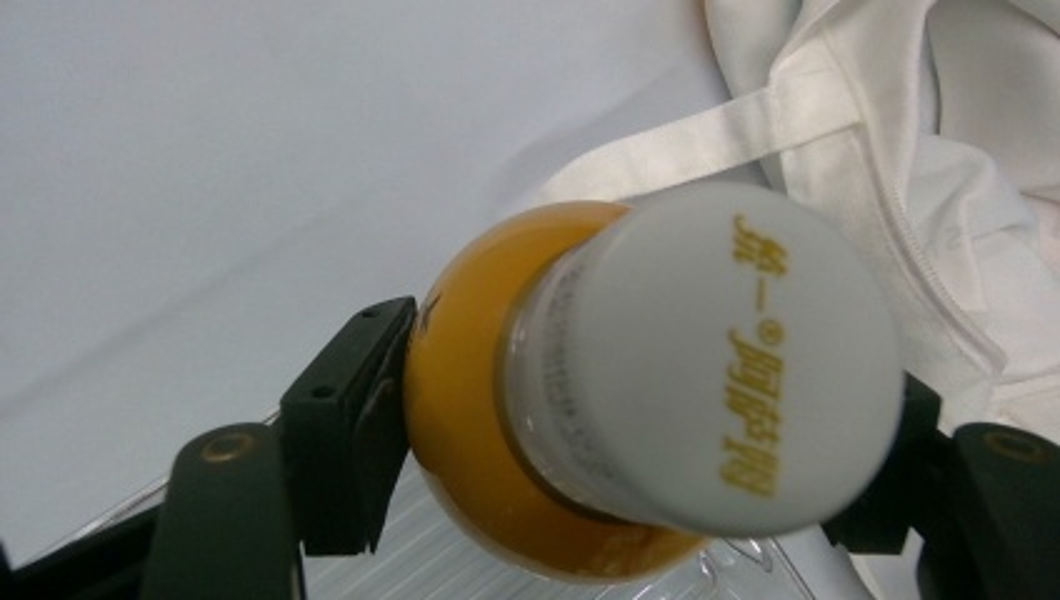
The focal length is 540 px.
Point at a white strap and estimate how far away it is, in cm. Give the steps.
Location: (801, 108)
Edge pixels: (549, 201), (847, 91)
Size in the image = sqrt((847 - 549)^2 + (201 - 91)^2) = 318 px
Actual size: about 11.4 cm
Depth = focal length * actual size / size in the image = 540 * 11.4 / 318 = 19.4 cm
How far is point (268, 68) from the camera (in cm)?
21.9
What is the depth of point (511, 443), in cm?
7.2
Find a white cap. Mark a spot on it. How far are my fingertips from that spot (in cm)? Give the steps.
Where the fingertips would meet: pixel (576, 336), depth: about 11.4 cm
White cap: pixel (703, 371), depth: about 4.7 cm
Ahead = object depth - fingertip depth = 4.7 - 11.4 = -6.7 cm
Right of the fingertips: about 0.6 cm
Down from the fingertips: about -0.1 cm
Distance = sqrt(ahead^2 + right^2 + down^2) = sqrt((-6.7)^2 + 0.6^2 + (-0.1)^2) = 6.7 cm
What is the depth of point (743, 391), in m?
0.047
